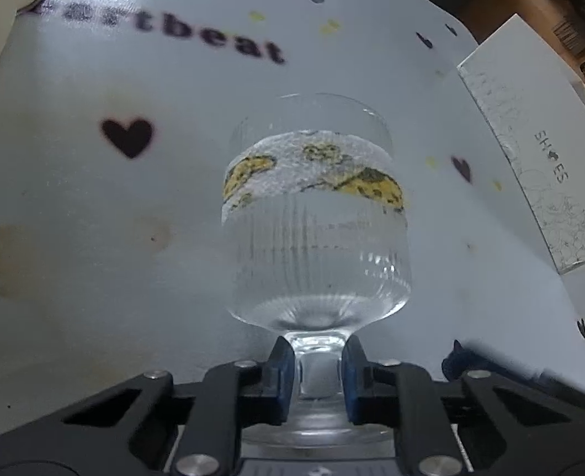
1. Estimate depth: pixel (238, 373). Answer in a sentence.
It's 9.6 cm away.
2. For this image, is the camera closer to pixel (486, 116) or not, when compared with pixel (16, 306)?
No
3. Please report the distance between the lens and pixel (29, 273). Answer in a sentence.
The camera is 12.9 cm from pixel (29, 273).
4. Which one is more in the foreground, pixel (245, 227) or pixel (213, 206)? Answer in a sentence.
Pixel (245, 227) is closer.
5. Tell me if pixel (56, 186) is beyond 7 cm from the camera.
Yes
